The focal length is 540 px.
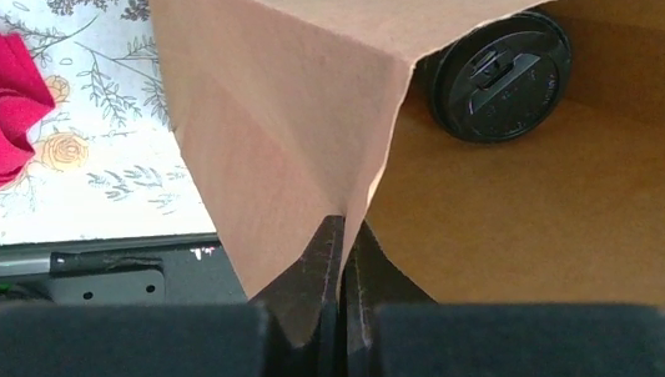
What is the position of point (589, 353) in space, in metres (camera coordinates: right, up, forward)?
(0.015, -0.010, 0.032)

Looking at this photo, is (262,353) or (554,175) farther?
(554,175)

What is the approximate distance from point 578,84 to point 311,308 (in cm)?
30.8

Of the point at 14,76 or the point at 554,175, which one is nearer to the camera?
the point at 554,175

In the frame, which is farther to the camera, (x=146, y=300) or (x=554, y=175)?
(x=146, y=300)

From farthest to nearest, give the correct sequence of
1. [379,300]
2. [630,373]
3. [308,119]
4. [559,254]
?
[559,254]
[308,119]
[379,300]
[630,373]

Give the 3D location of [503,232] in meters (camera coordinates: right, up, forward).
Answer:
(0.082, -0.021, 0.256)

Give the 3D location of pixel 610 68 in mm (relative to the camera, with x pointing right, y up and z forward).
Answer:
(167, 72, 309)

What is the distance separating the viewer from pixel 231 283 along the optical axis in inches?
16.58

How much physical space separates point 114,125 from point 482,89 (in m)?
0.24

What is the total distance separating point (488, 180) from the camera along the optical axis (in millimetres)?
293

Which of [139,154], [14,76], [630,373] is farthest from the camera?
[139,154]

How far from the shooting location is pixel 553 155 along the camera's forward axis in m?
0.30

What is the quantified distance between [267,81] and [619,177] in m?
0.21

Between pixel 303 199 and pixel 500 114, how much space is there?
0.20m

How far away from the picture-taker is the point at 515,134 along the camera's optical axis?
0.32m

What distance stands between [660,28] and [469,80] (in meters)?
0.11

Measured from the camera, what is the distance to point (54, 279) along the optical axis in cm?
36.8

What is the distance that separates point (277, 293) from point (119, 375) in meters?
0.06

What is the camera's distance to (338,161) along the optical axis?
0.394 feet

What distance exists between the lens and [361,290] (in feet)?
0.30

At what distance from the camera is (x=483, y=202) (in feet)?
0.91

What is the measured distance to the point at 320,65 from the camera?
0.12m
